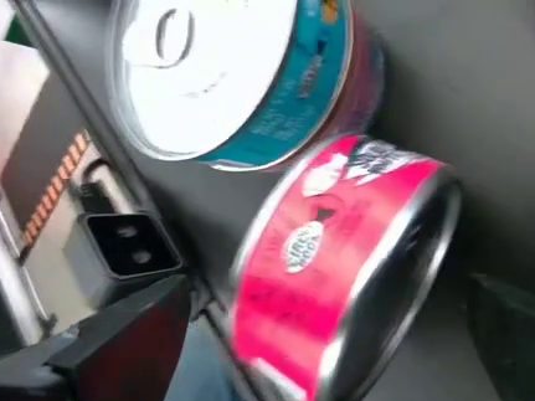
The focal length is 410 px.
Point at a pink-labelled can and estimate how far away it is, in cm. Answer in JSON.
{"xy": [334, 279], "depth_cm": 9.2}
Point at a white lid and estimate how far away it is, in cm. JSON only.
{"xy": [231, 75], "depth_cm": 11.9}
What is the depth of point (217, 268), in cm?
22.7
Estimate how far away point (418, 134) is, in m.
0.16
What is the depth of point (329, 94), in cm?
13.2
